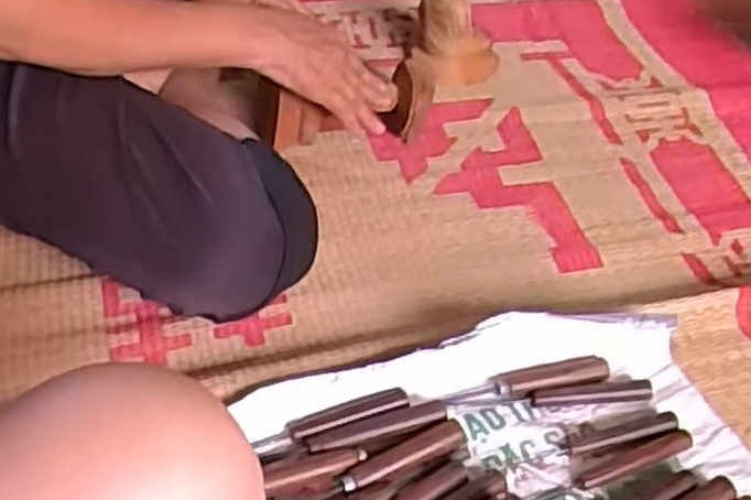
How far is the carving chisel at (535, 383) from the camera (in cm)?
77.1
